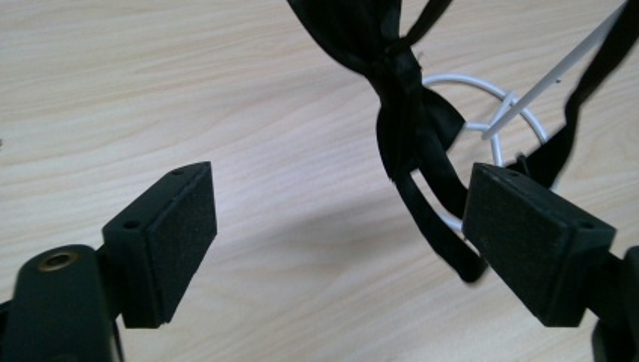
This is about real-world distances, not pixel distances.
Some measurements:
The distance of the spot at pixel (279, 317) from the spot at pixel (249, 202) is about 7.3 centimetres.
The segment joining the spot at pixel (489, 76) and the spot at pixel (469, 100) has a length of 3.7 centimetres.
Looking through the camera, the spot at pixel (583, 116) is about 27.7 centimetres away.
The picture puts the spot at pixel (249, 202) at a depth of 21.2 centimetres.
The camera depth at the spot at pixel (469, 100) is 26.7 centimetres.
